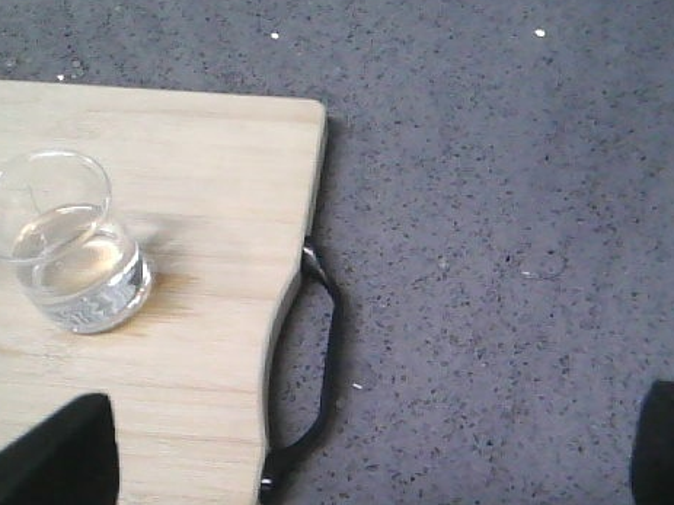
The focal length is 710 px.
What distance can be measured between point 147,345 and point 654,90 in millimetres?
290

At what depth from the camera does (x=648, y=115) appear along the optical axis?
1.209 ft

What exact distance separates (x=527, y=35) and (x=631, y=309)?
0.182 metres

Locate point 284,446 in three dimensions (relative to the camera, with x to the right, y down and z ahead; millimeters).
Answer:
(-20, 76, 283)

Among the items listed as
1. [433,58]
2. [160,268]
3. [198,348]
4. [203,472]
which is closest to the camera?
[203,472]

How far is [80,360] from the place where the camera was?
11.46 inches

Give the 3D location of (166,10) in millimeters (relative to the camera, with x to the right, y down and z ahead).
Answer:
(-101, -144, 434)

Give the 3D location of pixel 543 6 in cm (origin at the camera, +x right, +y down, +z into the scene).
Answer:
(12.4, -14.7, 42.0)

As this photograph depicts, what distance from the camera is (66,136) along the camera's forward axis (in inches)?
14.03

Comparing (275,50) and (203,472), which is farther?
(275,50)

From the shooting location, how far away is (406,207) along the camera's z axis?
0.344m

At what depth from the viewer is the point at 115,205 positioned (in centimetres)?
33.2

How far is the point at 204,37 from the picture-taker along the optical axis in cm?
42.0

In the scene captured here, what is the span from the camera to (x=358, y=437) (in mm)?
284

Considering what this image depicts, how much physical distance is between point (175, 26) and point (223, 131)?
4.34 inches

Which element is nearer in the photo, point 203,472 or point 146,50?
point 203,472

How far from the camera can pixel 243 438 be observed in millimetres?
268

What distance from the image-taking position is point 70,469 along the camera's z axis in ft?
0.334

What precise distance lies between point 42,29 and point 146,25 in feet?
0.194

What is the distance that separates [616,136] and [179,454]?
0.855 feet

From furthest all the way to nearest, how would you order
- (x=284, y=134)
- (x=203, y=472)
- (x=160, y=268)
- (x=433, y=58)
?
(x=433, y=58) → (x=284, y=134) → (x=160, y=268) → (x=203, y=472)

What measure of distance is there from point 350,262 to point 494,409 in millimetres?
93

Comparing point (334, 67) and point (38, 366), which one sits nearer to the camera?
point (38, 366)
